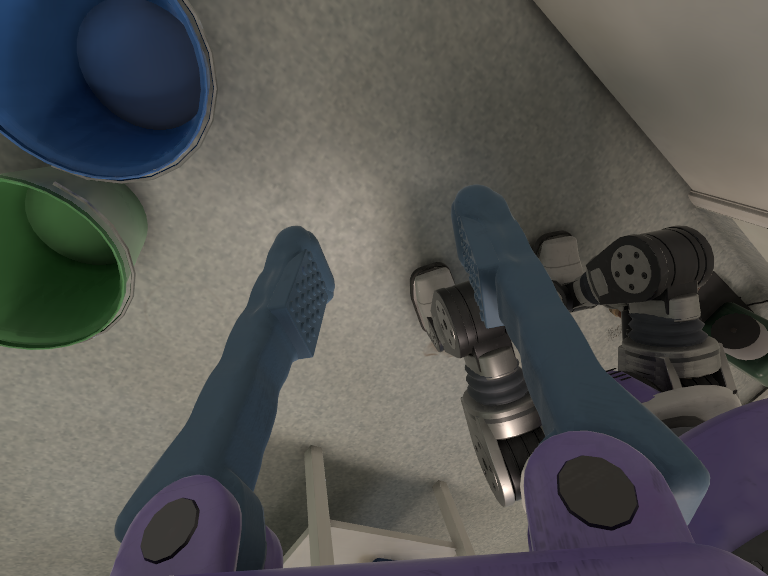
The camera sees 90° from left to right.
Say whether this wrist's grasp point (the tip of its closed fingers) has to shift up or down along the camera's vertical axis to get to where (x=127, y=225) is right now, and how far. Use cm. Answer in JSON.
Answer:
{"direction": "up", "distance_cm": 8.9}

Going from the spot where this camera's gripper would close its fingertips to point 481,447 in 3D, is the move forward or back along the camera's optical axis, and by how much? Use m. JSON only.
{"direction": "forward", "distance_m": 0.540}

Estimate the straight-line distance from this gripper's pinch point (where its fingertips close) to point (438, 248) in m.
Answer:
0.82

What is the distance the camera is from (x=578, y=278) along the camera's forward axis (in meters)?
0.90

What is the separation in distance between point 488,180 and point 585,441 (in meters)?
0.90

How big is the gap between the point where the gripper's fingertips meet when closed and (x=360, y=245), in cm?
76.5

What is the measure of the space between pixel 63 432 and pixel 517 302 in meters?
1.24

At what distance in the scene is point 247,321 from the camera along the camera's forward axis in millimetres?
105

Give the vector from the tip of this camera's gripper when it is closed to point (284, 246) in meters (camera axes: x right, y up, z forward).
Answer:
(-0.034, -0.001, -0.010)

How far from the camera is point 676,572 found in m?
0.04

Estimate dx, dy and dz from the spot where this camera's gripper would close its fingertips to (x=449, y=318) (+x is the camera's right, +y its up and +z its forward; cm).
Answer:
(10.4, -6.4, 48.9)

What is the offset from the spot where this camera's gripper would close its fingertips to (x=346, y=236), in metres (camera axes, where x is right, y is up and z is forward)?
(-0.086, 0.102, 0.740)

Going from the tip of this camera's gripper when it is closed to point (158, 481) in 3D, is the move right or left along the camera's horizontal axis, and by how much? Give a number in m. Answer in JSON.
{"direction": "left", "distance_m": 0.044}

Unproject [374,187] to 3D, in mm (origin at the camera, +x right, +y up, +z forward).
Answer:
(-21, 217, 837)

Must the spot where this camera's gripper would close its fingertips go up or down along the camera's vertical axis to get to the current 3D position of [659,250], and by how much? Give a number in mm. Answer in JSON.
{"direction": "up", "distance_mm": 48}

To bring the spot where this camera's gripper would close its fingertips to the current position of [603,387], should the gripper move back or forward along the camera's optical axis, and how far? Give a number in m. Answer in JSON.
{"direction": "back", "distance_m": 0.071}

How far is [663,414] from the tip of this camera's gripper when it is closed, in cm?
64.5

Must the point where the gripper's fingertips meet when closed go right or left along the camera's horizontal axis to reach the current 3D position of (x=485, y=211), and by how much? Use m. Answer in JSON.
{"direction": "right", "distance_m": 0.028}

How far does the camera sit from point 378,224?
0.88 metres

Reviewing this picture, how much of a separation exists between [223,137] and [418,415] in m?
0.93
